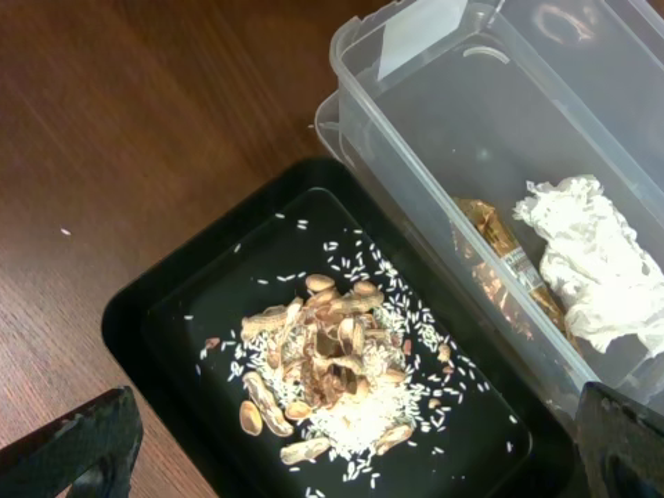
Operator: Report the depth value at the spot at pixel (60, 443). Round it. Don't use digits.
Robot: three inches
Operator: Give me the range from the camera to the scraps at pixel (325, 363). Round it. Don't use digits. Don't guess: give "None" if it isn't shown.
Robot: twelve inches
